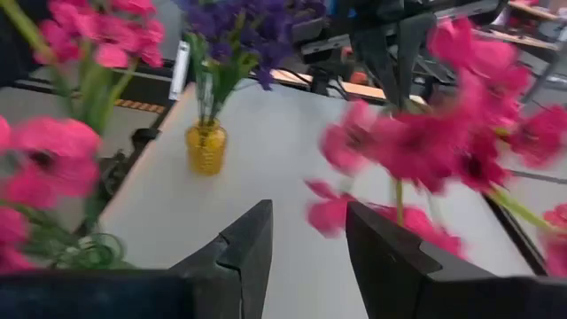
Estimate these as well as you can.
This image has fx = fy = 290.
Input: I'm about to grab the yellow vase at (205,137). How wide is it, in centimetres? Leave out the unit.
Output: 6.6
